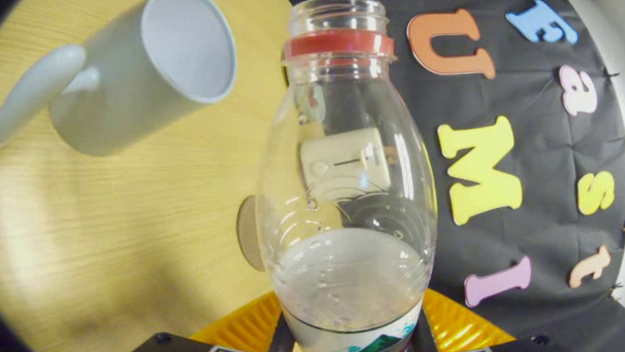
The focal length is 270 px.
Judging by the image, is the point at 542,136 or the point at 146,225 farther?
the point at 542,136

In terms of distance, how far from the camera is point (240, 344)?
0.082 meters

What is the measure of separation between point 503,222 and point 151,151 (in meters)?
0.953

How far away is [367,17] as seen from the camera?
6.9 cm

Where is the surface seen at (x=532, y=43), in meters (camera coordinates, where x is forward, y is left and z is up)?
(0.721, -0.876, 0.658)

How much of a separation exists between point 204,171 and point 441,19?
39.37 inches

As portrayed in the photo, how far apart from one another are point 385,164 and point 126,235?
21.1 cm

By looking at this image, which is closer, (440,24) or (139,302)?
(139,302)

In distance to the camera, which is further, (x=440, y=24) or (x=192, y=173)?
(x=440, y=24)

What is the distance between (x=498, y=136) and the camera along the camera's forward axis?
0.742 m

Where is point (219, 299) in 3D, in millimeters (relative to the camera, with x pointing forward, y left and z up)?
(239, 99, -140)

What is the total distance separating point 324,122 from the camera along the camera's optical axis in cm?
7.4

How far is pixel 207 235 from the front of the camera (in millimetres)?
267

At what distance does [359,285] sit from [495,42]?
1134 millimetres

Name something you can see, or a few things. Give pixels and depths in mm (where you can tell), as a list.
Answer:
- ridged orange coaster (245, 328): 94 mm
- smooth grey cup (145, 73)
- bottle (346, 206): 73 mm
- round coaster (248, 233)
- wooden table (103, 240)

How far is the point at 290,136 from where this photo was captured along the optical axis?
7.8 centimetres

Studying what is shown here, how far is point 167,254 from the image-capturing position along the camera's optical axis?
21.2 cm

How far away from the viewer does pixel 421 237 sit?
78mm
